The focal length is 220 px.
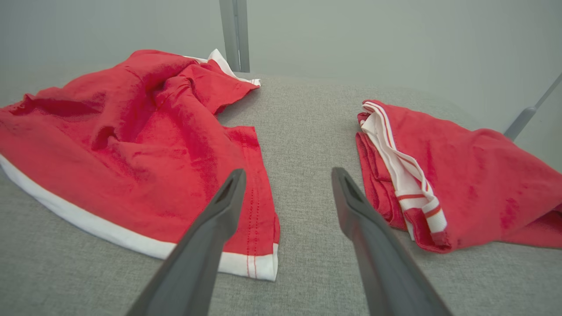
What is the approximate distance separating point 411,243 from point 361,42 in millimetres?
567

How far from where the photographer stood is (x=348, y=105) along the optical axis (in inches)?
11.69

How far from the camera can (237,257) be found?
5.84 inches

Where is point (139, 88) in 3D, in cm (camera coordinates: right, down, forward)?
(-14.9, -7.3, 22.6)

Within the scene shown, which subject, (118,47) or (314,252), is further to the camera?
(118,47)

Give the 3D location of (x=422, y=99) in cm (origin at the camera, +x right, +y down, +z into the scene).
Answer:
(22.7, -9.3, 34.2)

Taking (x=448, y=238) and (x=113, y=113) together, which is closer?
(x=448, y=238)

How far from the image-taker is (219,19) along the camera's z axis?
0.576 meters

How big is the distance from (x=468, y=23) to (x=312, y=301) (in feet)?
2.323

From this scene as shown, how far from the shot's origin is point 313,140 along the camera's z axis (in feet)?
0.777

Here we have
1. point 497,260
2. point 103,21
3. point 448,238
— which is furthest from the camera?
point 103,21

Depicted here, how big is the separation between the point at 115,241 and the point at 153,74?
17.6cm

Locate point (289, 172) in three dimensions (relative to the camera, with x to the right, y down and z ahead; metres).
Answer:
(0.008, 0.014, 0.203)

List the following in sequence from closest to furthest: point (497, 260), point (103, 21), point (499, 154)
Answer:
1. point (497, 260)
2. point (499, 154)
3. point (103, 21)

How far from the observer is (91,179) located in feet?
0.569

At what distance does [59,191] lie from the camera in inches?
6.51

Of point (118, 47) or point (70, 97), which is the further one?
point (118, 47)

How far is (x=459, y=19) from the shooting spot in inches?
19.75

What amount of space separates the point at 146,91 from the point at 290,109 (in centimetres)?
16.7

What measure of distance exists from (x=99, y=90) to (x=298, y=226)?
227 mm

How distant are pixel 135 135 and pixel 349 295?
23.7 centimetres

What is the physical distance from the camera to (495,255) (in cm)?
16.2

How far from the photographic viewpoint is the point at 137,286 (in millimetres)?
136
